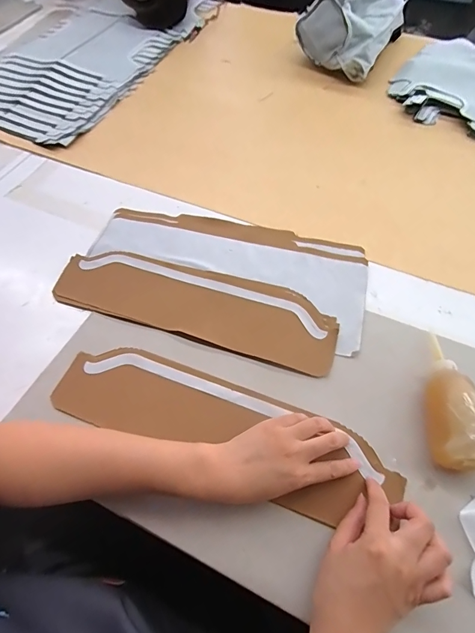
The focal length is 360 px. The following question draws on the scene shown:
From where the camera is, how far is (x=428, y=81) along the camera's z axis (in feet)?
2.624

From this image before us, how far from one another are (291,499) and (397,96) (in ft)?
2.741

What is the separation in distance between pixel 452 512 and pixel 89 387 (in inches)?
17.26

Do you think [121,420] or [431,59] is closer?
[121,420]

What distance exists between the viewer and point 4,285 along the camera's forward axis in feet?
1.813

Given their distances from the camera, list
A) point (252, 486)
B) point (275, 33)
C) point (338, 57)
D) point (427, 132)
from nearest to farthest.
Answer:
1. point (252, 486)
2. point (427, 132)
3. point (338, 57)
4. point (275, 33)

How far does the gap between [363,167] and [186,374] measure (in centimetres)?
51.4

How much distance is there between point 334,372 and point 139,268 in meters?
0.327

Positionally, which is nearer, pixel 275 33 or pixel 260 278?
pixel 260 278

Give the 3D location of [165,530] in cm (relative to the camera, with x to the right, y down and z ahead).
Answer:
(-7.4, 22.1, 37.6)

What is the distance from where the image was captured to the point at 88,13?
1.038 metres

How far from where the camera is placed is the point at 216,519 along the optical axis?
0.381 m

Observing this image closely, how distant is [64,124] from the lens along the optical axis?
2.486 ft

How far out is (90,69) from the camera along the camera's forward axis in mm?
845

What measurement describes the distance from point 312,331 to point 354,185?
0.324m

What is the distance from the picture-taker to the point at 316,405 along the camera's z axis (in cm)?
45.1

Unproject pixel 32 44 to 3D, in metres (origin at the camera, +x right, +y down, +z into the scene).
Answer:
(-0.532, -0.707, 0.946)

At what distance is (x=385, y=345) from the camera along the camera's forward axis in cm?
47.8

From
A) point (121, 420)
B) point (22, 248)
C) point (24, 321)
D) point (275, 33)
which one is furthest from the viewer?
point (275, 33)

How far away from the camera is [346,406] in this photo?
446 millimetres

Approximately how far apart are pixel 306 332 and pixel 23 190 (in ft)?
1.861

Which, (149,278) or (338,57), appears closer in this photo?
(149,278)

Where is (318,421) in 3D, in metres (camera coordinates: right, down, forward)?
(0.088, 0.113, 0.392)
